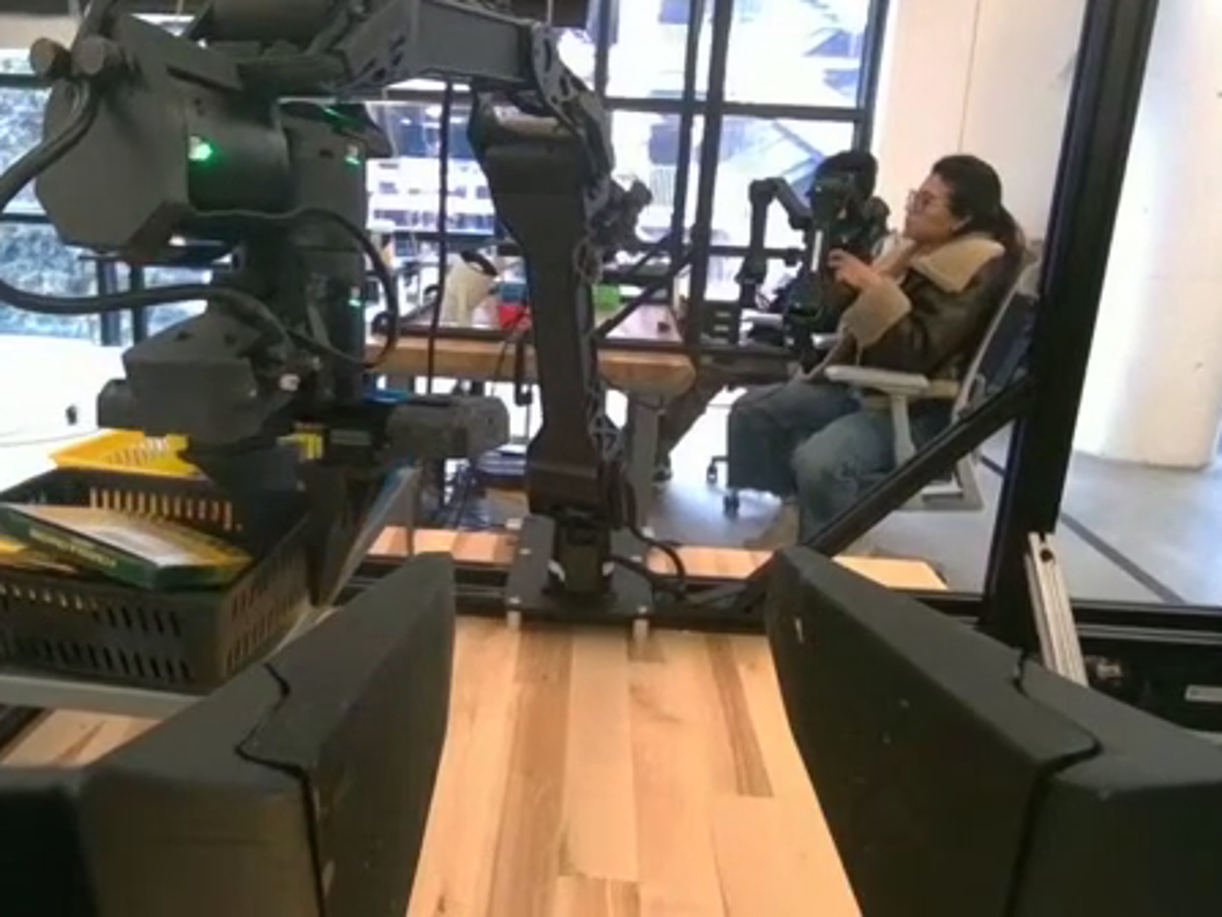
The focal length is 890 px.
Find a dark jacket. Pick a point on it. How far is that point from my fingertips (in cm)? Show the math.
Where the fingertips would meet: pixel (624, 588), depth ≈ 11.0 cm
Dark jacket: pixel (915, 320), depth ≈ 224.6 cm
Ahead = object depth - fingertip depth = 224.6 - 11.0 = 213.6 cm
Right of the fingertips ≈ 93.9 cm
Down from the fingertips ≈ -30.8 cm
Total distance = √(ahead² + right² + down²) = √(213.6² + 93.9² + (-30.8)²) = 235.4 cm
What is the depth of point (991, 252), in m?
2.167
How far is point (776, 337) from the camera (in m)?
2.598
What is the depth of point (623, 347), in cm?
219.4
